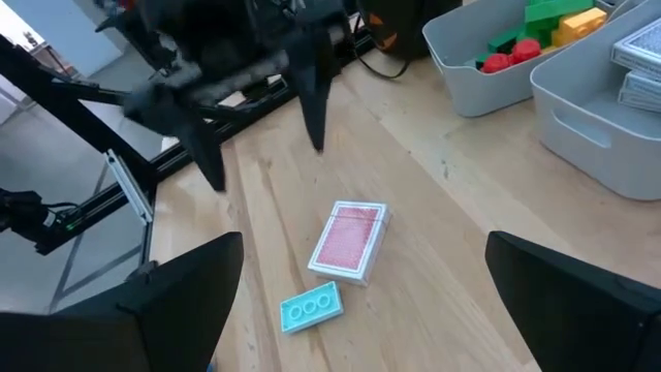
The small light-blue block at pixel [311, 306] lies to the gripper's left.
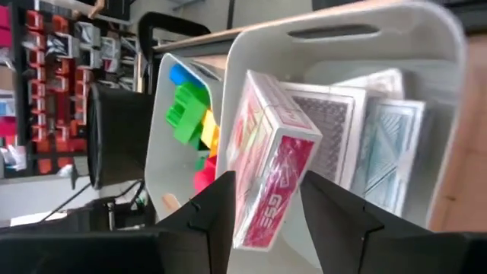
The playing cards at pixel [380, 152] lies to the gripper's right.
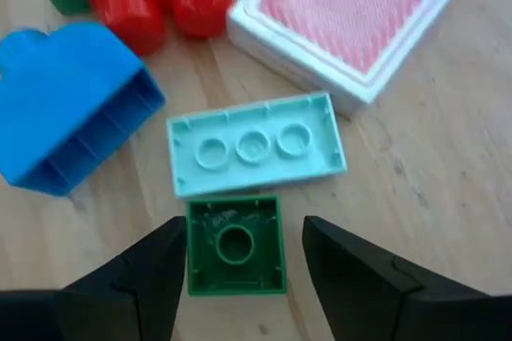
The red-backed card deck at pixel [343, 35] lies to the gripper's right.
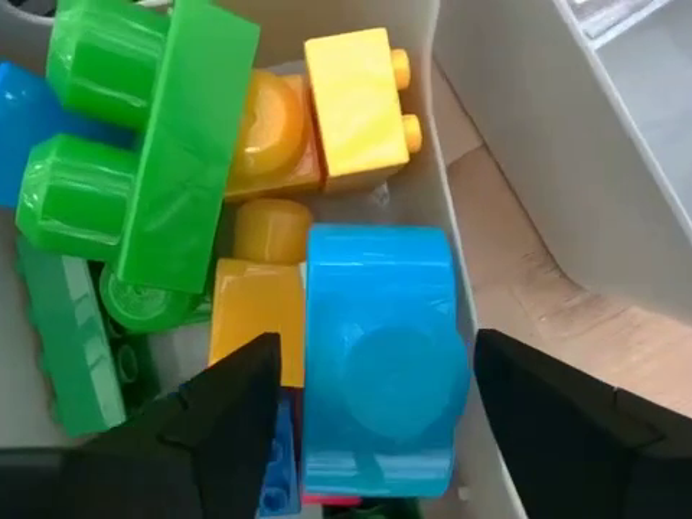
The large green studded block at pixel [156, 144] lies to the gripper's left.
